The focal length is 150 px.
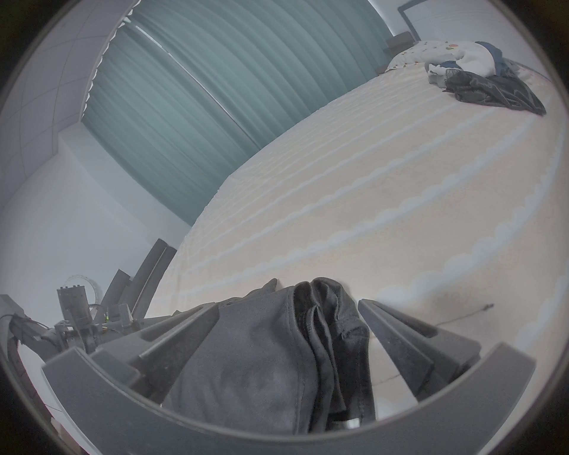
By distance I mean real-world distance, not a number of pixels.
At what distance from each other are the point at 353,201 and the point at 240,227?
256mm

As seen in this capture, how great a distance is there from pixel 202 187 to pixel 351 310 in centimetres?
202.9

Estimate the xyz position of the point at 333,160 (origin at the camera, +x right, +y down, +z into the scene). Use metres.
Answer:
(0.097, -0.131, 0.279)

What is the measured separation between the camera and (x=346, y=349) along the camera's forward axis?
79mm

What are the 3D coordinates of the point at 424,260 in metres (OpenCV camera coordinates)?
(0.109, 0.025, 0.092)

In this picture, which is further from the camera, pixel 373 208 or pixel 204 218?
pixel 204 218

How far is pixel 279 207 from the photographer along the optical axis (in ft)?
0.96

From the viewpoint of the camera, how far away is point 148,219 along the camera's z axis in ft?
5.39

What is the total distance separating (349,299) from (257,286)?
12.4cm

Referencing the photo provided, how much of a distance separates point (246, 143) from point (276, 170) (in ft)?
3.86

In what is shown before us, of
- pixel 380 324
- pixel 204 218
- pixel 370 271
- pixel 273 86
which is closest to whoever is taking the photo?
pixel 380 324

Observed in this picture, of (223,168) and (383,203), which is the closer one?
(383,203)

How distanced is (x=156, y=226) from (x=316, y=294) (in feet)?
7.84

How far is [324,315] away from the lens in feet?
0.34

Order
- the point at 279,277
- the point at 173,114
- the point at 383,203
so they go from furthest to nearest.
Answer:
the point at 173,114
the point at 279,277
the point at 383,203

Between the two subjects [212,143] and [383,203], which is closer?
[383,203]

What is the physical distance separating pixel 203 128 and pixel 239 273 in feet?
5.40

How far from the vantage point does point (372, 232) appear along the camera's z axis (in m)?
0.14

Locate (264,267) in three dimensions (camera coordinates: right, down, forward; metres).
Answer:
(-0.028, 0.055, 0.211)

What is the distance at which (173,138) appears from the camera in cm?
129.6

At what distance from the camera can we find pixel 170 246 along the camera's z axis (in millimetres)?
1834

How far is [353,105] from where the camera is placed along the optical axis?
472mm

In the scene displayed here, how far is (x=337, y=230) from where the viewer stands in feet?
0.56
